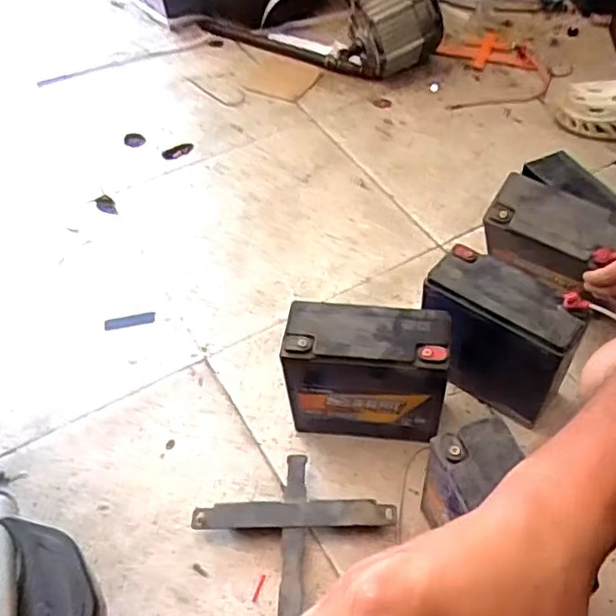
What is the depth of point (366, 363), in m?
0.70
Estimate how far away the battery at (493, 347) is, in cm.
76.3
